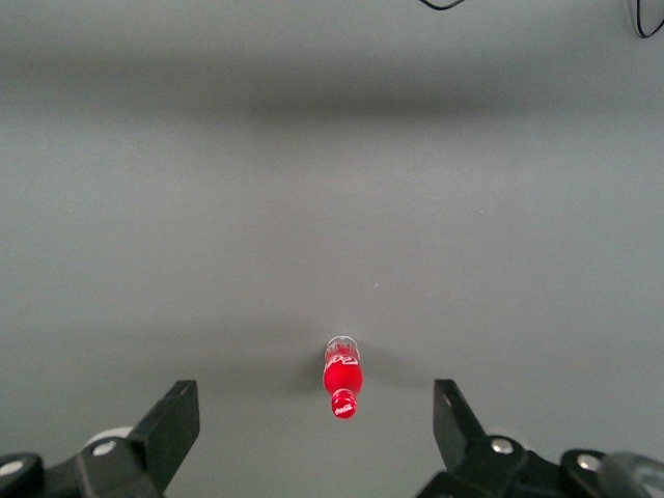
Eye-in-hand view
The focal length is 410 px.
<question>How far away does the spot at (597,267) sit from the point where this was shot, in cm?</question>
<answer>Approx. 62.7 cm.</answer>
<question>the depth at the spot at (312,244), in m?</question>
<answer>Approx. 0.626 m.</answer>
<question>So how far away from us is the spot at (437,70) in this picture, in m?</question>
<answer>Approx. 0.600 m.</answer>
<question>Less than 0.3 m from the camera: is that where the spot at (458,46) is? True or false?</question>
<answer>False.</answer>
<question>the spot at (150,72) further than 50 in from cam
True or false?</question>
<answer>False.</answer>
